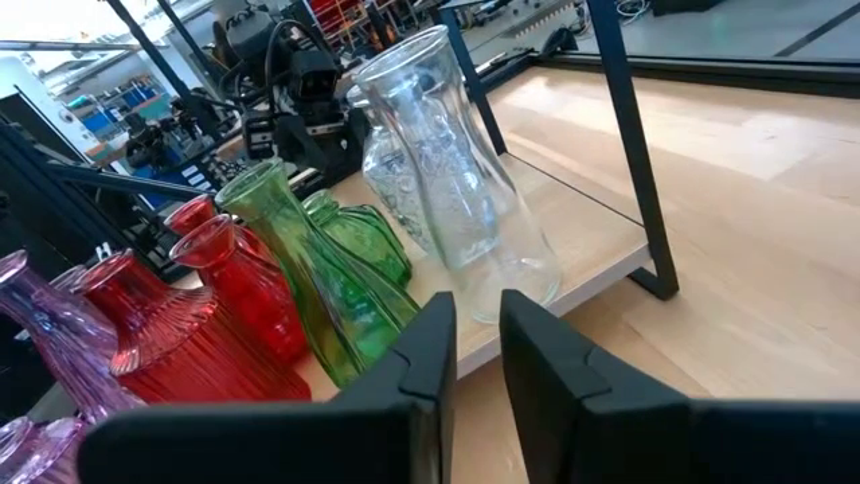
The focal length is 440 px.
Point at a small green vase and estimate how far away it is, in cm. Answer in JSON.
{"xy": [356, 226], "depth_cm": 28.2}
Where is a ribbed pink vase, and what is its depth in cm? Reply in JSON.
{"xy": [63, 324], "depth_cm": 21.5}
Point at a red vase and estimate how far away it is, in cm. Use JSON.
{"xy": [190, 358], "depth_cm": 20.7}
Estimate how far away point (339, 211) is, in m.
0.287
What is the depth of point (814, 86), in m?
0.331
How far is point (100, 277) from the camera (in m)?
0.194
